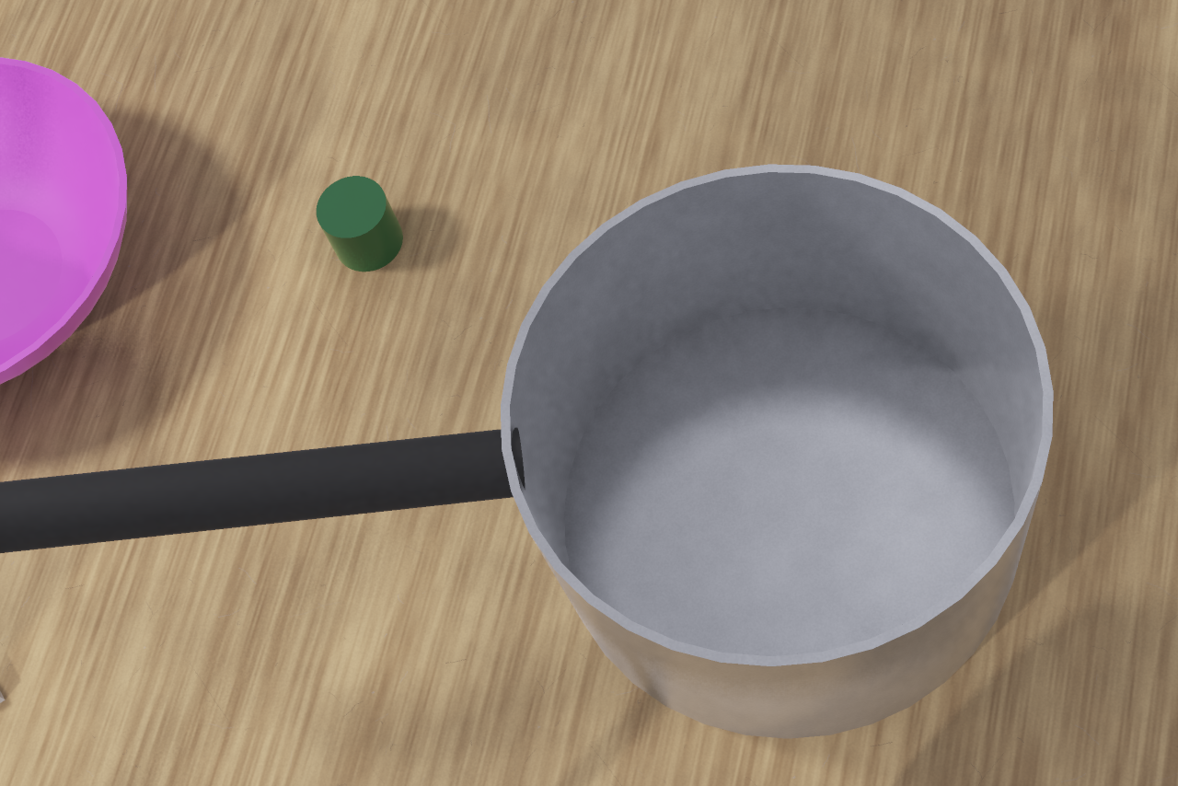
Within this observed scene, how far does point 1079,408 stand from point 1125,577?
0.065m

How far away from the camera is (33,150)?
0.732m

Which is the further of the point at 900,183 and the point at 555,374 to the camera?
the point at 900,183

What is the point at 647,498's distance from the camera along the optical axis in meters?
0.639

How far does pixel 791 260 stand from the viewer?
0.632 m

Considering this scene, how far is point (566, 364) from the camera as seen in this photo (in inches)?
24.11

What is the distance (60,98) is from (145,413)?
0.438 feet

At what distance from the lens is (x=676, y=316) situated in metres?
0.652

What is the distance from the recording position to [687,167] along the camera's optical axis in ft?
2.297

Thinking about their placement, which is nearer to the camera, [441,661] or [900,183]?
[441,661]

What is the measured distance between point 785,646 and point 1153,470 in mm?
143

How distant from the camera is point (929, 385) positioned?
641 mm

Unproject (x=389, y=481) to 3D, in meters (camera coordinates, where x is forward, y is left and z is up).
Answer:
(0.551, 0.062, -0.028)

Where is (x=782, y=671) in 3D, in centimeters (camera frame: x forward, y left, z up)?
(51.8, -5.7, -8.1)

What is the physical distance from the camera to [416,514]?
0.654 m

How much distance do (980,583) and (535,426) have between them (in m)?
0.159

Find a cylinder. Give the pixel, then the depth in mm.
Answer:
(360, 224), 680 mm
